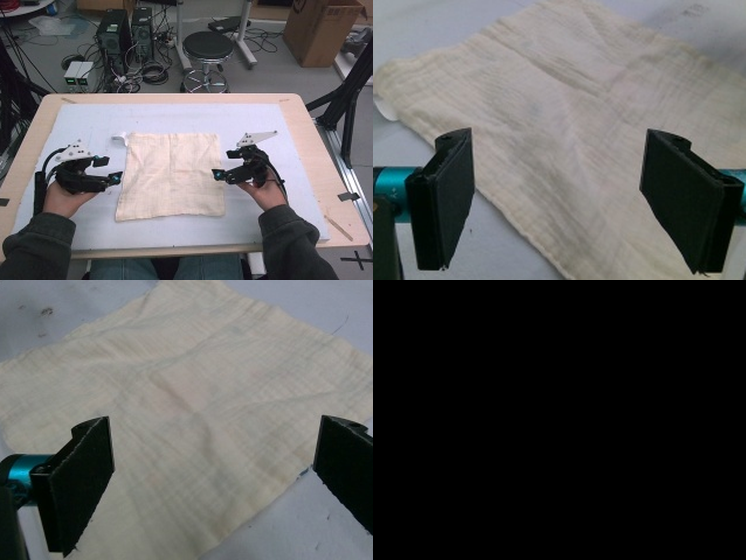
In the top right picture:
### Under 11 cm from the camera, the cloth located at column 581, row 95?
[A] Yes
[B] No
[B]

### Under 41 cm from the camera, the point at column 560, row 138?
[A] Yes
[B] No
[A]

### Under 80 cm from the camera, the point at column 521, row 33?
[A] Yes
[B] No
[A]

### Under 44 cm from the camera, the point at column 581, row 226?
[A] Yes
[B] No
[A]

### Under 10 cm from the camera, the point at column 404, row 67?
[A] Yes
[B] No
[B]

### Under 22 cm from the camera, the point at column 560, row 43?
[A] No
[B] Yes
[A]

